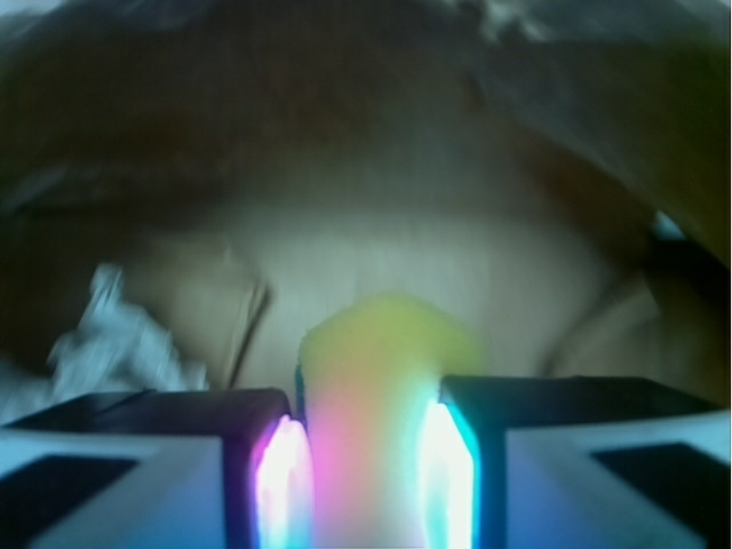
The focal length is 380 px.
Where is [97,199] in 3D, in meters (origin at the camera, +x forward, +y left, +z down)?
(0.130, 0.089, -0.029)

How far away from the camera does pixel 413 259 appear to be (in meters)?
0.137

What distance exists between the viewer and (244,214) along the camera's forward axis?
0.135m

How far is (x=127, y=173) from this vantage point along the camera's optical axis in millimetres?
124

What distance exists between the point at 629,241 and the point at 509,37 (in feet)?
0.344

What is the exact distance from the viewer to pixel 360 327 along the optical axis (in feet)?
0.433

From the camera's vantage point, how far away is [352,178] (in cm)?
12.9

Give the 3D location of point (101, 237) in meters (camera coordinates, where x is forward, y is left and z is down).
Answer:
(0.130, 0.088, -0.015)

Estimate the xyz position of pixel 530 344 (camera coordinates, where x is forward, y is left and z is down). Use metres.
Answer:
(0.134, -0.066, 0.023)

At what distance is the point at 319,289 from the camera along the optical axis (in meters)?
0.134

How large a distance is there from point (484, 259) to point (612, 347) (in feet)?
0.190

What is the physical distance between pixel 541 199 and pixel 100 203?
6.23 inches

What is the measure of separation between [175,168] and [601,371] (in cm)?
16.7

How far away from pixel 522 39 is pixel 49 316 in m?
0.159

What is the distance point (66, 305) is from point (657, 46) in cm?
17.4

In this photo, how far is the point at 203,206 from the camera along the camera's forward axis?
0.437 ft

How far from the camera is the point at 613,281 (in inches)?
5.36

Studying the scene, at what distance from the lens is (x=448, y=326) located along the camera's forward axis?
0.133 meters
